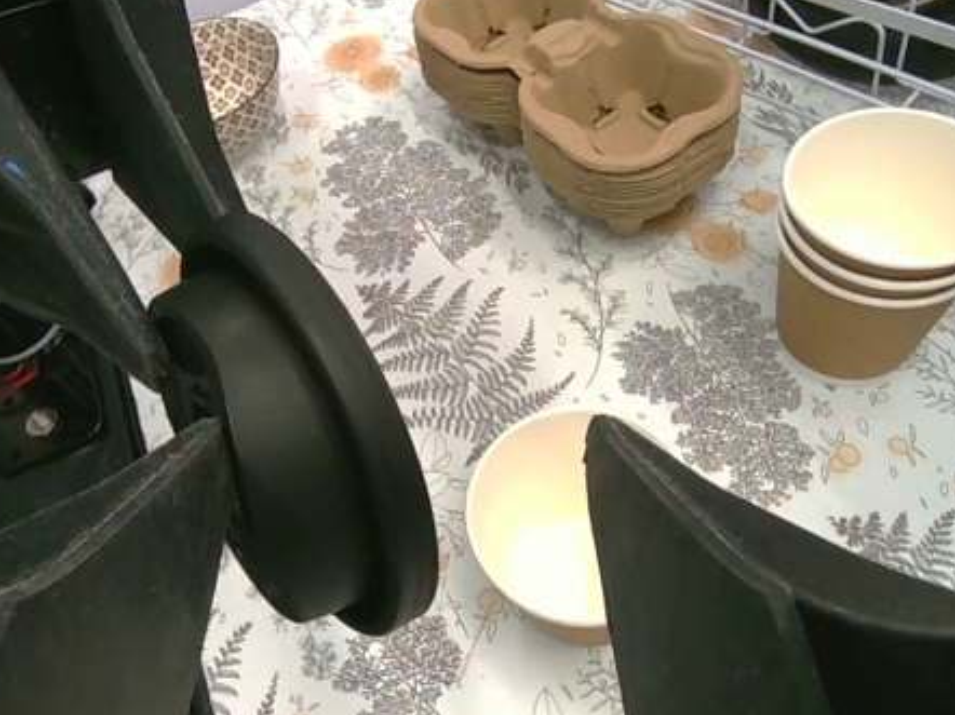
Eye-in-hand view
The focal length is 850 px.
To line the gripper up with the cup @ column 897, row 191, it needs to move 0.208 meters right.
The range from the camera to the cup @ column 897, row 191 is 0.362 meters.
